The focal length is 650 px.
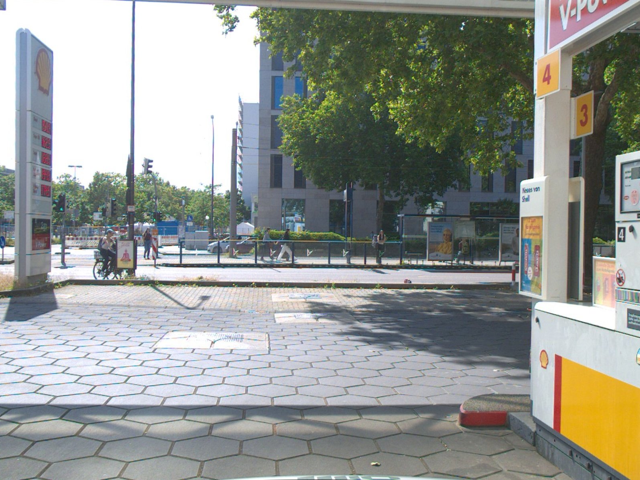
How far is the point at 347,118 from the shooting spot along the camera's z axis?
50.6 meters

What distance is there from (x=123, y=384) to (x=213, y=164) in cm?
5034

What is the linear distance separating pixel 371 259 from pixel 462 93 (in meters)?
20.3

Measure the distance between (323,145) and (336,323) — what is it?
44.3 metres

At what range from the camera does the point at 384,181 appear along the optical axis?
182 ft

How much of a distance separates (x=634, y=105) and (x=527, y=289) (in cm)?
2552

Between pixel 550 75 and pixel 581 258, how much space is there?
1.32 metres

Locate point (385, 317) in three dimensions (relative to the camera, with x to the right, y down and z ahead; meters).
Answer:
(1.25, 1.42, 12.40)

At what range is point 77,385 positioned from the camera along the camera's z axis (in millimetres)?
6446

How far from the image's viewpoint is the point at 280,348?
887 centimetres

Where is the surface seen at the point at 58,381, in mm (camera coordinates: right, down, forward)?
(-2687, 1387, 6612)

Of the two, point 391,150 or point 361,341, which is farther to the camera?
point 391,150

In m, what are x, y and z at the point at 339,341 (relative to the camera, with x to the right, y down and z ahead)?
(0.30, 1.44, 9.64)

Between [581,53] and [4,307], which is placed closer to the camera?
[581,53]

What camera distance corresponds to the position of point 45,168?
16.9m

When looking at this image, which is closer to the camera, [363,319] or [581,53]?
[581,53]

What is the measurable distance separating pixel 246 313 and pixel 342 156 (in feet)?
134

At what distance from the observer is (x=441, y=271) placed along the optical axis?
29.8 meters

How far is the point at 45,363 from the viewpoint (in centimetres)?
763

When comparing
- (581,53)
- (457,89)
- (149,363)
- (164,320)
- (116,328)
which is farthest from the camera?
(457,89)

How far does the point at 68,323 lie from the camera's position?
34.8 feet

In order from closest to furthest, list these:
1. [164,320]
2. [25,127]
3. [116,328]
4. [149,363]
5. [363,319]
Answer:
1. [149,363]
2. [116,328]
3. [164,320]
4. [363,319]
5. [25,127]

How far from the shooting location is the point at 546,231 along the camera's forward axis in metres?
4.85
